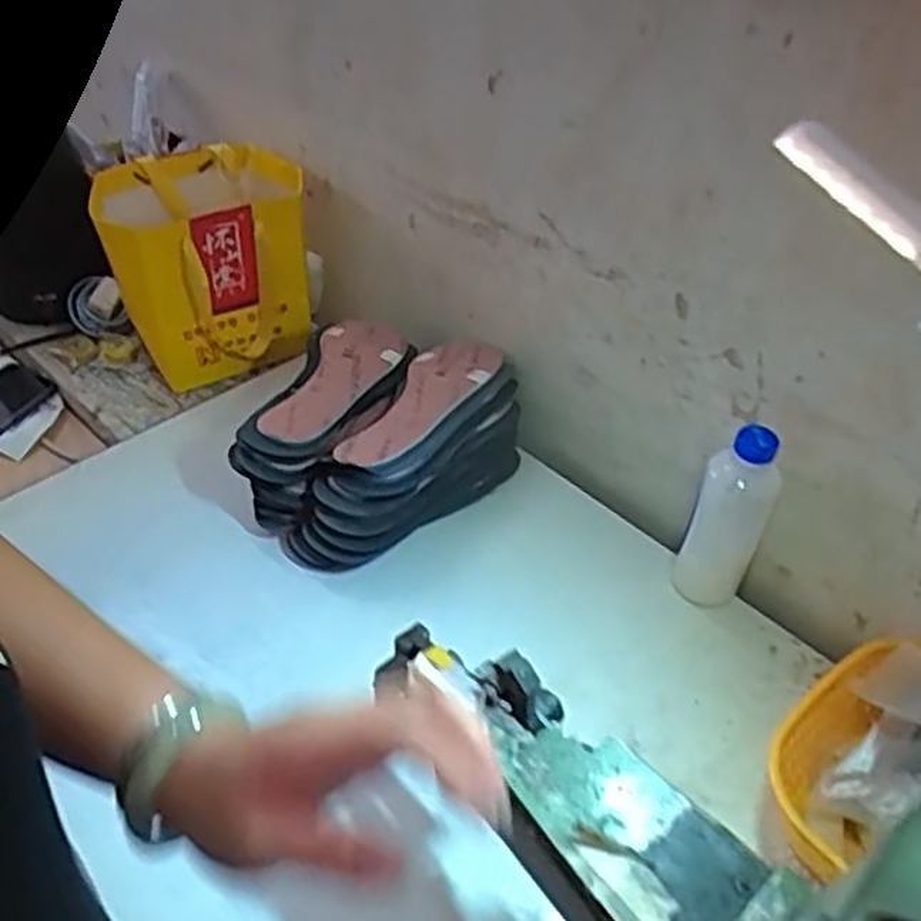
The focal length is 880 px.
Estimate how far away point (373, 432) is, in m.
0.769
